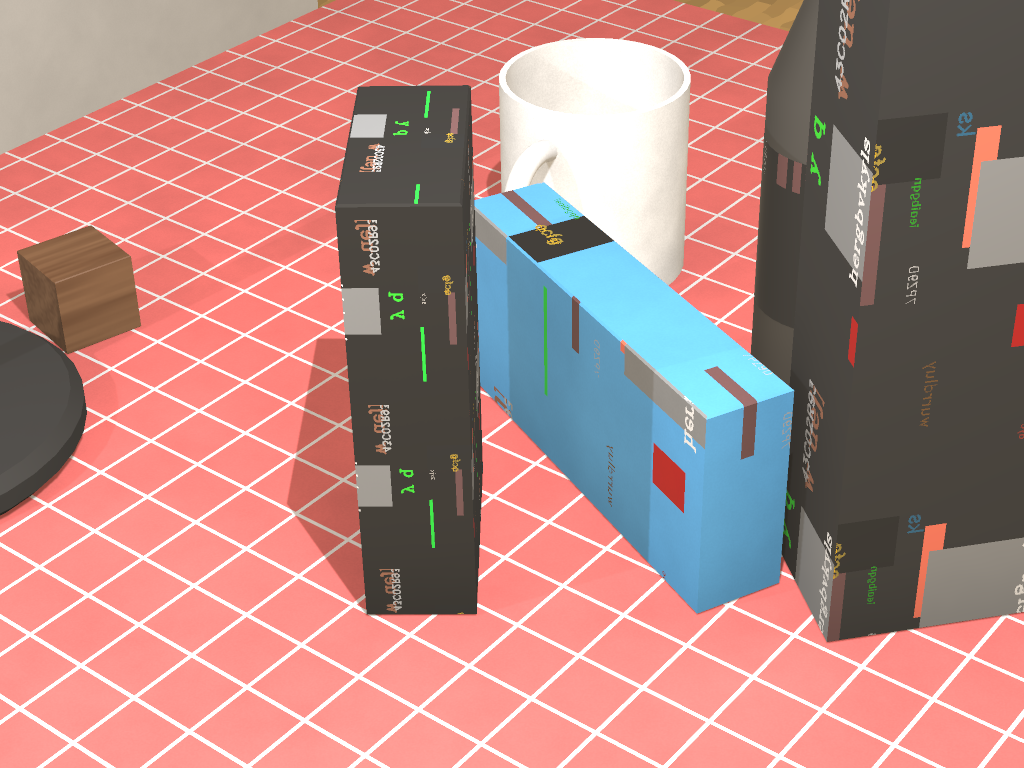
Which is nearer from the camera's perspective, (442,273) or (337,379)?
(442,273)

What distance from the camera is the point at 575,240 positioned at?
0.746 m

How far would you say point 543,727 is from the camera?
2.110 ft

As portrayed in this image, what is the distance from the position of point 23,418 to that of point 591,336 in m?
0.241

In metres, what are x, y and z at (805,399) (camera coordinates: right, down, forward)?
(0.103, 0.005, 0.665)

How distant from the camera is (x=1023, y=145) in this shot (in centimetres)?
57.8

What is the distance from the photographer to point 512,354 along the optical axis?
2.547ft

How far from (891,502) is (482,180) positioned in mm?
392

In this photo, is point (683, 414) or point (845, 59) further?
point (683, 414)

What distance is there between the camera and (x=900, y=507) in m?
0.648

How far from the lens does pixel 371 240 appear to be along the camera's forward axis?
0.606 m

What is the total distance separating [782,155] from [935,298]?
0.157 meters

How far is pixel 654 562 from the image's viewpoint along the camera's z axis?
710 millimetres

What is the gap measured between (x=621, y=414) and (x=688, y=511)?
4.9cm

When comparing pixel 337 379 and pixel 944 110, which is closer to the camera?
pixel 944 110

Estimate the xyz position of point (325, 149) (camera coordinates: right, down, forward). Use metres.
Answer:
(-0.100, -0.126, 1.012)

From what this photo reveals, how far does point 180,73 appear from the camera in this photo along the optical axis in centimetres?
109.7
